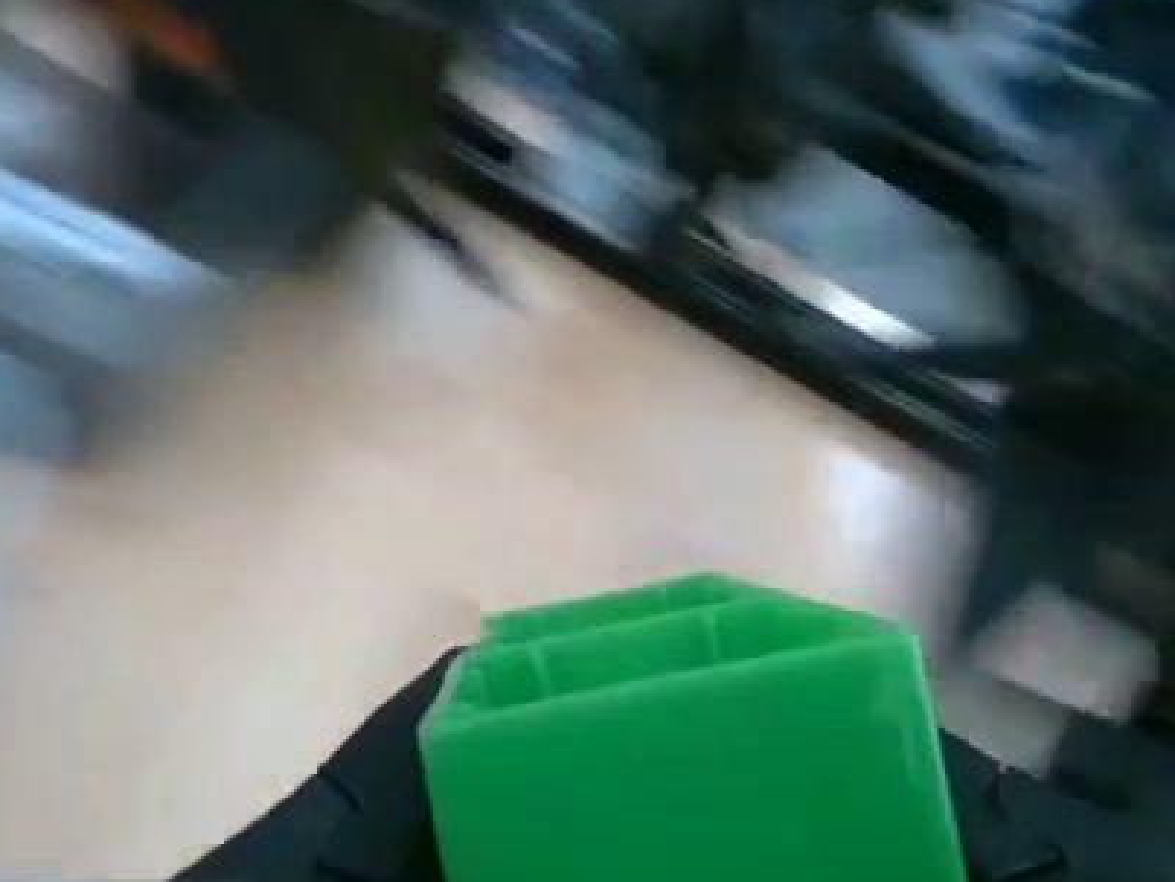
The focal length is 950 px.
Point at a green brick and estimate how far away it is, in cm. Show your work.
Pixel: (696, 839)
Opposite edges: (440, 846), (939, 746)
Size in pixels = √((939 - 440)² + (846 - 746)²) = 509 px
Real size ≈ 3.4 cm
Depth = focal length · real size / size in pixels = 950 · 3.4 / 509 = 6.3 cm
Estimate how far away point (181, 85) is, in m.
0.33
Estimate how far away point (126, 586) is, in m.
0.28
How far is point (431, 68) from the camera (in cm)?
35.5
